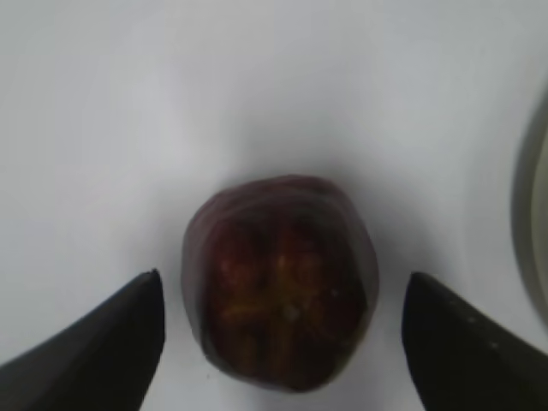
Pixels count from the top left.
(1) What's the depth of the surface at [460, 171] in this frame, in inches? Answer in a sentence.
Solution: The z-distance from the camera to the surface at [460, 171] is 8.1 inches.
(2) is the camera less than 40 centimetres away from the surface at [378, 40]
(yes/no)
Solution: yes
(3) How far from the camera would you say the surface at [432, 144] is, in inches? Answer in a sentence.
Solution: The depth of the surface at [432, 144] is 7.9 inches.
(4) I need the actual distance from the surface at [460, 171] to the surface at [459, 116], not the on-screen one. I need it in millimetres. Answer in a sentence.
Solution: In the real scene, the surface at [460, 171] and the surface at [459, 116] are separated by 27 millimetres, point to point.
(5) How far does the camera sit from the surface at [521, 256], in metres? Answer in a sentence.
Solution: Looking through the camera, the surface at [521, 256] is about 0.213 metres away.
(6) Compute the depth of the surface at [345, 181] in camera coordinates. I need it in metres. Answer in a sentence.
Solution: The surface at [345, 181] appears at a camera distance of 0.200 metres.
